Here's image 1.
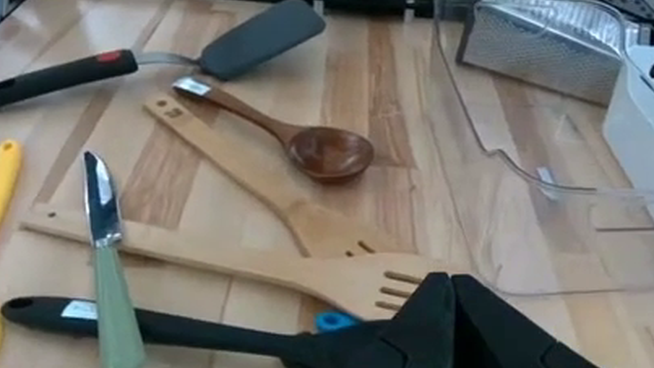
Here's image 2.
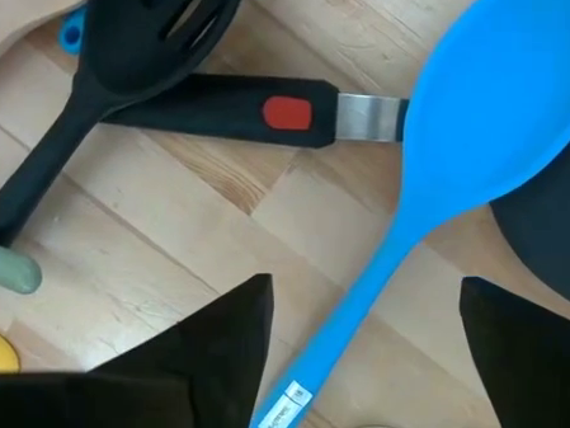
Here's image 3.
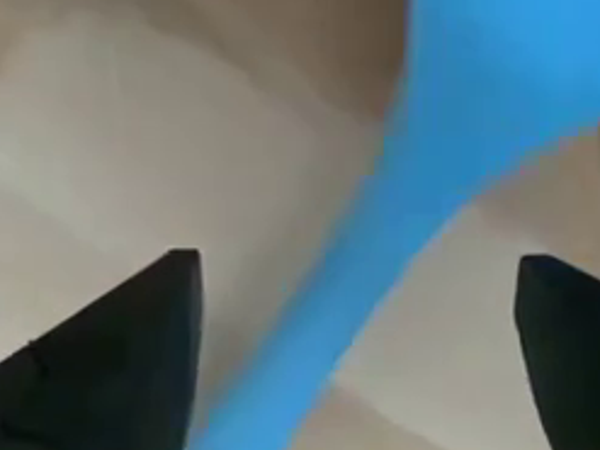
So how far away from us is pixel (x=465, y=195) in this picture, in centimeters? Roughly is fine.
About 11 centimeters.

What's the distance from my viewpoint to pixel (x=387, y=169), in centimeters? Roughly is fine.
It's 11 centimeters away.

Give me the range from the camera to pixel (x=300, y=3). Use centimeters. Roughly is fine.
Close to 12 centimeters.

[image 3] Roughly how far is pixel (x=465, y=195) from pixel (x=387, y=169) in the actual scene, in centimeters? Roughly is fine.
I'd say 1 centimeter.

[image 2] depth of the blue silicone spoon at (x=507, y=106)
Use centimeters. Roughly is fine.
It's roughly 14 centimeters from the lens.

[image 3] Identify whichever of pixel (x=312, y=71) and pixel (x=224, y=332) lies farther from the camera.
Pixel (x=224, y=332) sits farther back.

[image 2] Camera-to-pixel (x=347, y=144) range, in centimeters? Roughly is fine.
18 centimeters from the camera.

